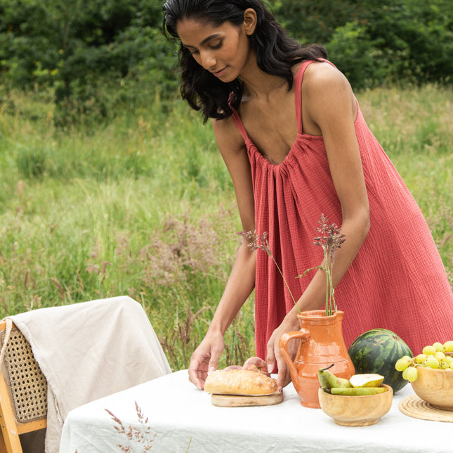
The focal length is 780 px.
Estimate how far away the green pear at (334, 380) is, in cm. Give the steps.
Edge pixels: (318, 380), (349, 380)
True span: about 6.9 cm
Span in pixels = 349 - 318 = 31 px
Distance from the camera = focal length * true span / span in pixels = 780 * 6.9 / 31 = 173.6 cm
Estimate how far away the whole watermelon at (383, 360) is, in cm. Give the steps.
Edge pixels: (348, 351), (406, 382)
True span: about 16.3 cm
Span in pixels = sqrt((406 - 348)^2 + (382 - 351)^2) = 66 px
Distance from the camera = focal length * true span / span in pixels = 780 * 16.3 / 66 = 192.6 cm
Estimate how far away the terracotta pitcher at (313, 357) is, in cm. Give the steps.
Edge pixels: (317, 310), (317, 407)
True span: about 23.7 cm
Span in pixels = 407 - 310 = 97 px
Distance from the camera = focal length * true span / span in pixels = 780 * 23.7 / 97 = 190.6 cm
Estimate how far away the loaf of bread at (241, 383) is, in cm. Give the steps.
Edge pixels: (205, 380), (276, 383)
True span: about 17.9 cm
Span in pixels = sqrt((276 - 205)^2 + (383 - 380)^2) = 71 px
Distance from the camera = focal length * true span / span in pixels = 780 * 17.9 / 71 = 196.6 cm
